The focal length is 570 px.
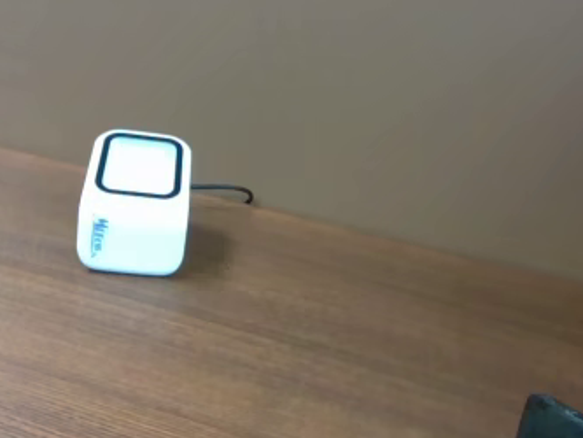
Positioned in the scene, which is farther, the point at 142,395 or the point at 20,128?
the point at 20,128

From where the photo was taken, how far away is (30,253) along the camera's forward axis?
46.8 centimetres

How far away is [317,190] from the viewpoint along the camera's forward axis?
0.632m

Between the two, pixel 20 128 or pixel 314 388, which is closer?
pixel 314 388

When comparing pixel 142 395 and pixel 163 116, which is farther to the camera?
pixel 163 116

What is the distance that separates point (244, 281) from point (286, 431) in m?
0.170

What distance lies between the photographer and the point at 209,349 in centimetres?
40.4

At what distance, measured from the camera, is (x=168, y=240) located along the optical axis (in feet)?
1.519

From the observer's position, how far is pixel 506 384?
0.437 meters

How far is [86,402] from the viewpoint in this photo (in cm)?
33.6

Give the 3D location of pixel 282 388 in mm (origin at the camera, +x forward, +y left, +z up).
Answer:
(384, 7, -113)

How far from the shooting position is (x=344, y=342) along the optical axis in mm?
443

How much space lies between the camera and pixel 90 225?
0.449 meters

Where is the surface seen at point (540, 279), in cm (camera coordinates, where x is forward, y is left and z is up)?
(60.6, -25.3, -6.2)

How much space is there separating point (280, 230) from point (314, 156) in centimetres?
8.8

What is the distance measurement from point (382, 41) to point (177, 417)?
15.63 inches

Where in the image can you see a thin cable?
[226,188]

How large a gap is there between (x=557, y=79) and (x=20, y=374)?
52.0 cm
